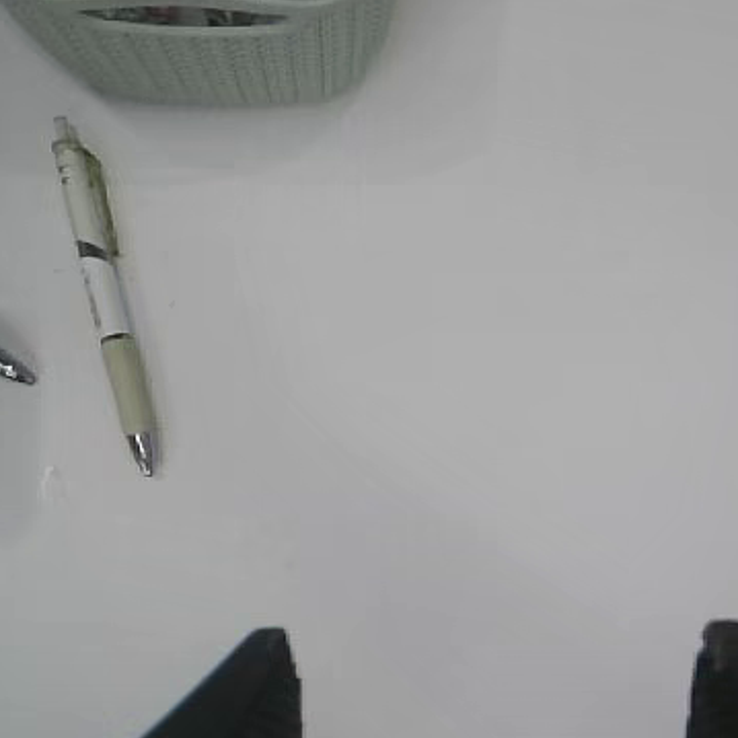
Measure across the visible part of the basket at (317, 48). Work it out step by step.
Actual size ≈ 12.2 cm
Edges: (44, 47), (379, 47)
Apparent size = 379 - 44 = 335 px
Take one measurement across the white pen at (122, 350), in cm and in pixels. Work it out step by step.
Actual size ≈ 14.8 cm
Edges: (68, 124), (152, 476)
Apparent size = √((152 - 68)² + (476 - 124)²) = 362 px
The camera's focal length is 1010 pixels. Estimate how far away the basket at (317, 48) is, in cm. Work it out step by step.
Depth = focal length · actual size / apparent size = 1010 · 12.2 / 335 = 36.8 cm
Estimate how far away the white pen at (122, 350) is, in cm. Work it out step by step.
Depth = focal length · actual size / apparent size = 1010 · 14.8 / 362 = 41.3 cm
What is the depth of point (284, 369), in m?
0.408
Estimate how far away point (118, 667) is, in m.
0.382
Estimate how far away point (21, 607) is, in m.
0.382
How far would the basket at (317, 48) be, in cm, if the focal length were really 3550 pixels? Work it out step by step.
Depth = focal length · actual size / apparent size = 3550 · 12.2 / 335 = 129.3 cm
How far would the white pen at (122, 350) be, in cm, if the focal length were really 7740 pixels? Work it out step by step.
Depth = focal length · actual size / apparent size = 7740 · 14.8 / 362 = 316.4 cm
